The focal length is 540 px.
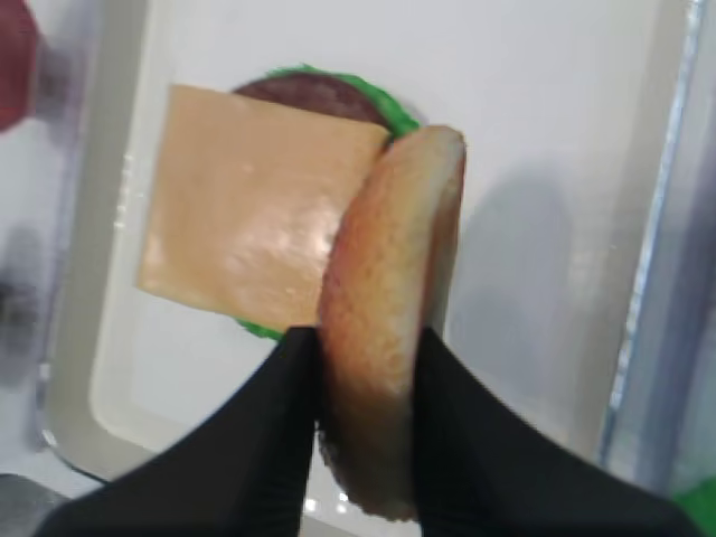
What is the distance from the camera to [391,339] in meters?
0.098

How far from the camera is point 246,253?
0.673 ft

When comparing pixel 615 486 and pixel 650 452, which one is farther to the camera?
pixel 650 452

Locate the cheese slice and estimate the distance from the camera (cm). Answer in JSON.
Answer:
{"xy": [252, 218], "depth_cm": 20.5}

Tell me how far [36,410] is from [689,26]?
14.25 inches

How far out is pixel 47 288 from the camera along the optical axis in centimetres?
27.5

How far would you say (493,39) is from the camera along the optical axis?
23.4 centimetres

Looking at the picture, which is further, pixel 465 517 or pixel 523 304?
pixel 523 304

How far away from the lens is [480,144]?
23.6cm

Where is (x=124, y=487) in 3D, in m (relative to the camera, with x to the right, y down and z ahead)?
(-0.027, 0.027, 0.062)

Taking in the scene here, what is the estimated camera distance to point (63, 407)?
28.6 centimetres

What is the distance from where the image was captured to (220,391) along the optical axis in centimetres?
27.8

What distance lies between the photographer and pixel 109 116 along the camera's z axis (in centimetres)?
26.9

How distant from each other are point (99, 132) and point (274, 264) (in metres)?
0.131

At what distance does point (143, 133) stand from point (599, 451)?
0.256m

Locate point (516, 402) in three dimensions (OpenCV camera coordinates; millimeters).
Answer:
(67, 65, 236)

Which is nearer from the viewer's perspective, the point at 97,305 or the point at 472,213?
the point at 472,213

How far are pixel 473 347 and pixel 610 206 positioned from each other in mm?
81
